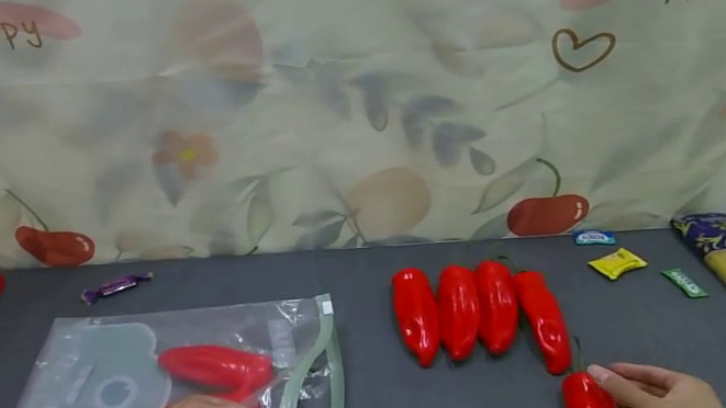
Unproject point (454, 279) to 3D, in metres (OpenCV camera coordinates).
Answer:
(0.100, 0.095, 0.656)

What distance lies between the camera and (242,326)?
0.584 metres

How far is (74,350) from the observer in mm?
560

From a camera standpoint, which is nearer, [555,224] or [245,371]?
[245,371]

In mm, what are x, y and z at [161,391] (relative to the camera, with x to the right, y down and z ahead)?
(-204, 213, 535)

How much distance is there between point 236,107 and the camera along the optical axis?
1.837 feet

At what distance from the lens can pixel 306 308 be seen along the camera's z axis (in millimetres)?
580

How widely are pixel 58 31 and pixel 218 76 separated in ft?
0.515

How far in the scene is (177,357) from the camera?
0.560 meters

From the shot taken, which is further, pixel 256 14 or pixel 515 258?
pixel 515 258

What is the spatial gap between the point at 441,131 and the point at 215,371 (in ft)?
1.238

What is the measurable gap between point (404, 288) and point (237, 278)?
8.03 inches

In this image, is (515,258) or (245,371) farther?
(515,258)

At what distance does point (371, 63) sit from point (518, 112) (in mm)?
182

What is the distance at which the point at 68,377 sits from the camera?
20.98 inches

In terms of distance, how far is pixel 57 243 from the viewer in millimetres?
646

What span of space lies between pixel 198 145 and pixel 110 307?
251 millimetres

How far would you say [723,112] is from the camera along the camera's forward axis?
701 millimetres

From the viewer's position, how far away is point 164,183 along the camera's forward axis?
60.9 centimetres

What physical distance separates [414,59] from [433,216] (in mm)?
245

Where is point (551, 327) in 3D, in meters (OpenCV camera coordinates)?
(0.186, 0.139, 0.611)
